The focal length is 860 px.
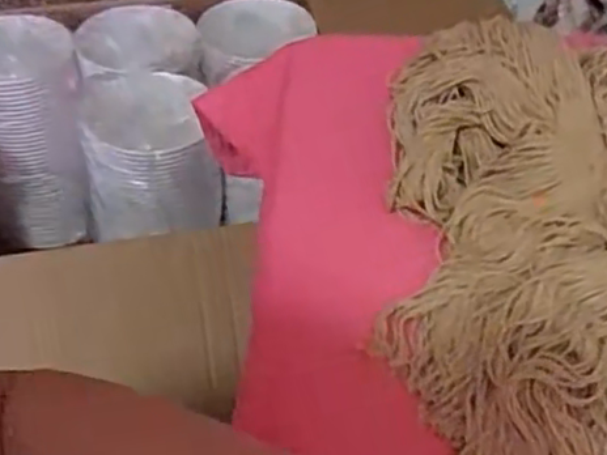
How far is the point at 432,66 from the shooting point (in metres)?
0.528

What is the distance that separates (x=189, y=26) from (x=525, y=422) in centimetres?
86.8

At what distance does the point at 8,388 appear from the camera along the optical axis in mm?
344

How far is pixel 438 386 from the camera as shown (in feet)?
1.392

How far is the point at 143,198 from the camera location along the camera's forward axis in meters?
1.028

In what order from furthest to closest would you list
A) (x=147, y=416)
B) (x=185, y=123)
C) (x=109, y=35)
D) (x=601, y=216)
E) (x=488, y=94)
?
(x=109, y=35) > (x=185, y=123) > (x=488, y=94) > (x=601, y=216) > (x=147, y=416)

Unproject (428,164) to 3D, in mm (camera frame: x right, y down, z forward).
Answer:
(72, -36, 490)

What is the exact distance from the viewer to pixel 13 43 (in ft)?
3.553

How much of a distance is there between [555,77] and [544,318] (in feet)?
0.492

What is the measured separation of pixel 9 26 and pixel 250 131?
0.568 metres

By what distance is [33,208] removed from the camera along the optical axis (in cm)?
117.0

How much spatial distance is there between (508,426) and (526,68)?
0.688ft

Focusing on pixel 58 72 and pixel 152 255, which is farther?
pixel 58 72

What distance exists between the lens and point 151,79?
3.394 ft

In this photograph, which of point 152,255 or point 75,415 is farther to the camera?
point 152,255

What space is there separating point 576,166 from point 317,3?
814mm

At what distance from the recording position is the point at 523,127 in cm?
47.2

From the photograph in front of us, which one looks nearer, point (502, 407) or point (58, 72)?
point (502, 407)

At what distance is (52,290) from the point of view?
0.864 metres

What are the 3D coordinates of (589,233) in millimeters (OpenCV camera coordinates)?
(147, 3, 438)

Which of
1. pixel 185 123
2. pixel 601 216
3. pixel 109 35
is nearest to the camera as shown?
pixel 601 216

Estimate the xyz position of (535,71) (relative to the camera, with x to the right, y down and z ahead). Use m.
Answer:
(0.133, -0.090, 0.488)

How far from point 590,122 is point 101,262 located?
0.543 metres
